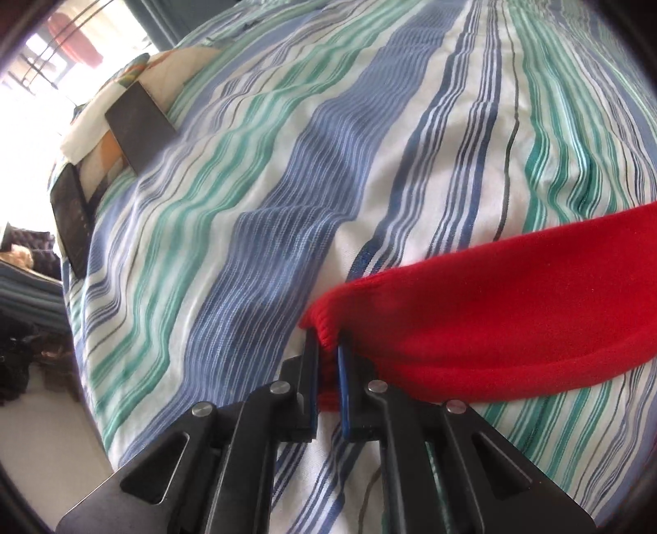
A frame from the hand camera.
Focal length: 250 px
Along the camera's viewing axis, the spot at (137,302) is 13cm out.
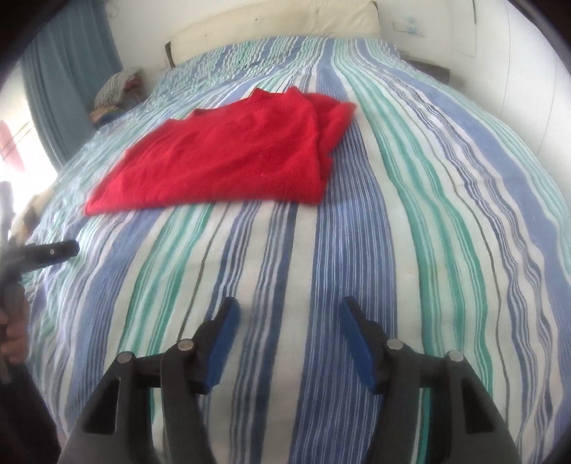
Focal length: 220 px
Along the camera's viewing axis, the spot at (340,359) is 10cm out.
